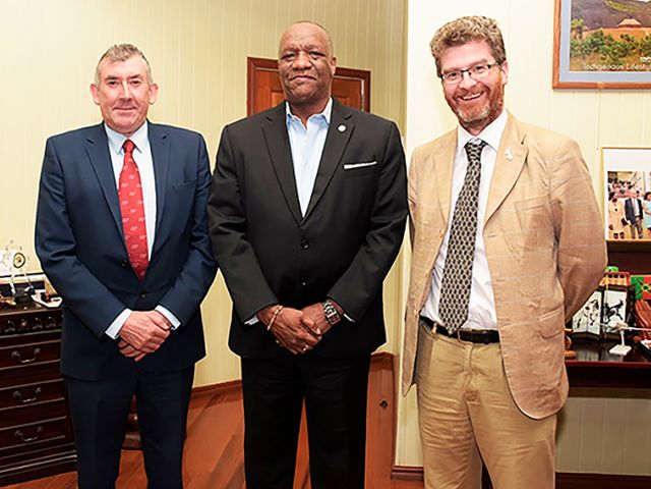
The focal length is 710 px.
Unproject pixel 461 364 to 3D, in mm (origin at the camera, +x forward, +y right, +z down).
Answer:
(2014, 383, 338)

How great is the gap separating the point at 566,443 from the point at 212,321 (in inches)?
90.7

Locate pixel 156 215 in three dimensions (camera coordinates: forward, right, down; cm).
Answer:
(224, -54, -9)

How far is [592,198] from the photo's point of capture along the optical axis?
197cm

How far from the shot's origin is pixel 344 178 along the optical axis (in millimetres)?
2188

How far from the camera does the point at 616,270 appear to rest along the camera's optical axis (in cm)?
297

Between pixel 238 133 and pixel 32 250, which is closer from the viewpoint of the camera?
pixel 238 133

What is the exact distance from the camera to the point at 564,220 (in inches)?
77.4

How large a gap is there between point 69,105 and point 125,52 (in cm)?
179

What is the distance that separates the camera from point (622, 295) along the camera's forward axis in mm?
2885

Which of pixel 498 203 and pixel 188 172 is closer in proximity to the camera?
pixel 498 203

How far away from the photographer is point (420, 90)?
304 cm

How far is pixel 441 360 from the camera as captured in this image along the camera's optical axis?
2.05m

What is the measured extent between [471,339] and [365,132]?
0.73 m

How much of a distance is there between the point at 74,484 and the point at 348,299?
188cm

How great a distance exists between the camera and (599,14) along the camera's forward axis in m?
2.91

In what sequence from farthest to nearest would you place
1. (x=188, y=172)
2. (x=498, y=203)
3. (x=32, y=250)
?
(x=32, y=250) > (x=188, y=172) > (x=498, y=203)

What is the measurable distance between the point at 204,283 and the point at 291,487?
754 millimetres

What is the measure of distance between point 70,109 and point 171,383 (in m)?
2.14

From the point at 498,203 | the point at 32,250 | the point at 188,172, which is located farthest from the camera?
the point at 32,250

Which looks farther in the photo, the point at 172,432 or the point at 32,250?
the point at 32,250

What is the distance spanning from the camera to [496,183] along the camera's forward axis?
197 centimetres

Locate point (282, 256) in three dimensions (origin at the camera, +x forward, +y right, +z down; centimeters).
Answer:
(219, -13, 4)
